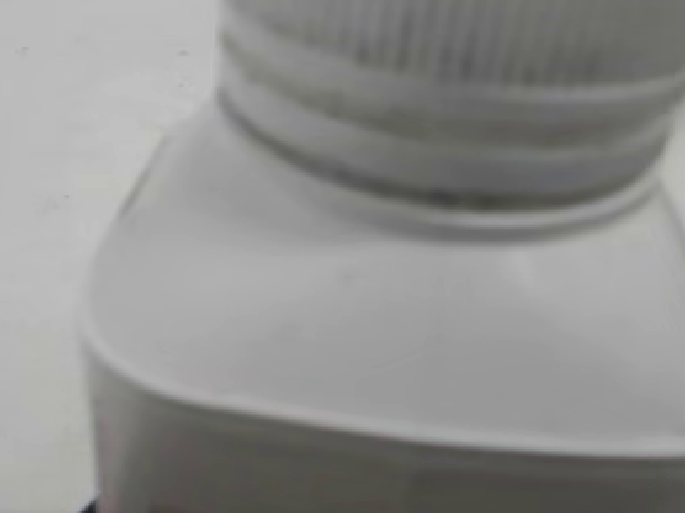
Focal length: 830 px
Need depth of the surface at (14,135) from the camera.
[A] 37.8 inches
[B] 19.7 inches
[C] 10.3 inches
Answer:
C
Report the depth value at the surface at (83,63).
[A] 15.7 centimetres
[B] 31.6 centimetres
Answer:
B
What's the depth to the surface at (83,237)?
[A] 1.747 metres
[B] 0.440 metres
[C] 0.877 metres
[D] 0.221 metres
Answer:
D
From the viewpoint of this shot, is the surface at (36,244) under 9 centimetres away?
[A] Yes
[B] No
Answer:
B
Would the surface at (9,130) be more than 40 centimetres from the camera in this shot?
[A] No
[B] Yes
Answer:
A
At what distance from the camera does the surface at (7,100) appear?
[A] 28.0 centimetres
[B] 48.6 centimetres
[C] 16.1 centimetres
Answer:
A
